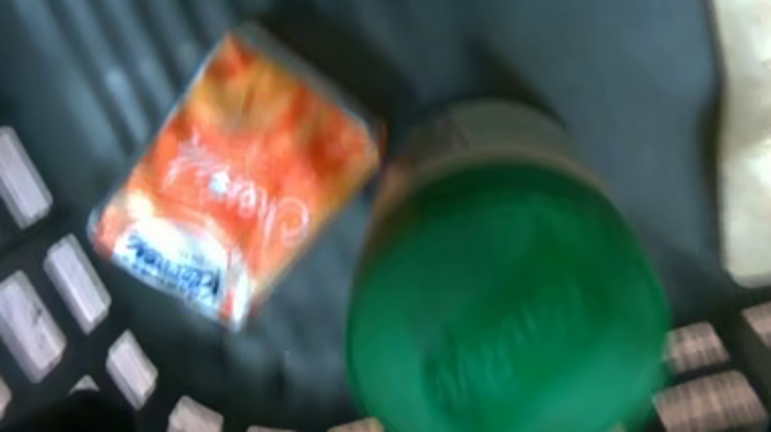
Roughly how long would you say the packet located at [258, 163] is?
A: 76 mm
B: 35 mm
A
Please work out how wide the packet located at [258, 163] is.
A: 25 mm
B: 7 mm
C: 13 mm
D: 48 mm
D
